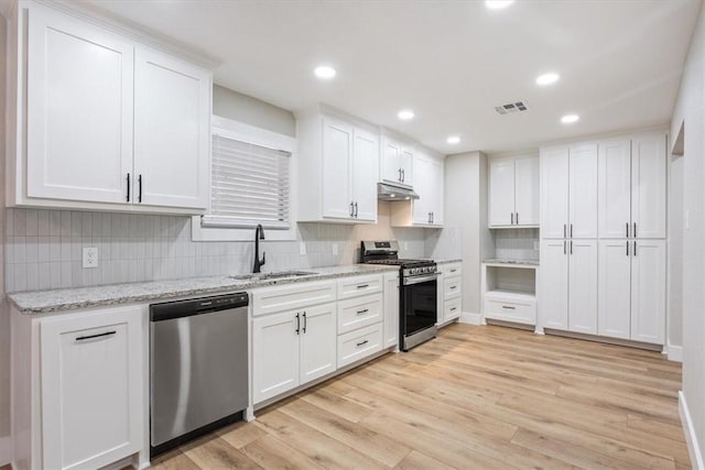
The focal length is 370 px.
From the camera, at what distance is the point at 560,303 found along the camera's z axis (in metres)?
4.60

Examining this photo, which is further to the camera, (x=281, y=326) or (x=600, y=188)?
(x=600, y=188)

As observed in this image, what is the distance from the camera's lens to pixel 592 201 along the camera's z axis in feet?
14.4

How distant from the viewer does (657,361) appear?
374 cm

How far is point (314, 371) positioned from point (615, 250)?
3.66 metres

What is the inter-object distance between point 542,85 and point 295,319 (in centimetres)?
266

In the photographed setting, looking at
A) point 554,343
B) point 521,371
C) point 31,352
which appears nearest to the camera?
point 31,352

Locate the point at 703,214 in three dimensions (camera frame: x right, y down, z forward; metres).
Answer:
(1.70, -0.10, 1.80)

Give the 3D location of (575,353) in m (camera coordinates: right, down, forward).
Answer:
(2.38, 1.27, 3.96)

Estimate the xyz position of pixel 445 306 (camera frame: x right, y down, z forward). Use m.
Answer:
(1.22, 0.94, 4.89)

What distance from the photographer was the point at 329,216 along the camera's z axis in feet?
11.6

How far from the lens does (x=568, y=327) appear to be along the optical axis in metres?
4.55

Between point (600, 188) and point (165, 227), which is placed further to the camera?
point (600, 188)

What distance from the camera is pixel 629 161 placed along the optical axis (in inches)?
164

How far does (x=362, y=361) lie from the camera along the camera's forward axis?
3.55 m

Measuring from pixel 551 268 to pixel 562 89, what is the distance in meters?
2.41

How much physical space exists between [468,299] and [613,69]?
337 centimetres

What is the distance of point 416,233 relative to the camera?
5.58 m

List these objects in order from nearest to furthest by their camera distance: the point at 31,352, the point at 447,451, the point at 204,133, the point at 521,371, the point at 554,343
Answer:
the point at 31,352, the point at 447,451, the point at 204,133, the point at 521,371, the point at 554,343

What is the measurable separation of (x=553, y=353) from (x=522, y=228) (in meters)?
1.95

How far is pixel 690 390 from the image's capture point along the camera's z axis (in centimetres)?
227

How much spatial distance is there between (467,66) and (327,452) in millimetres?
2680

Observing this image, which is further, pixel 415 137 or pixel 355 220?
pixel 415 137
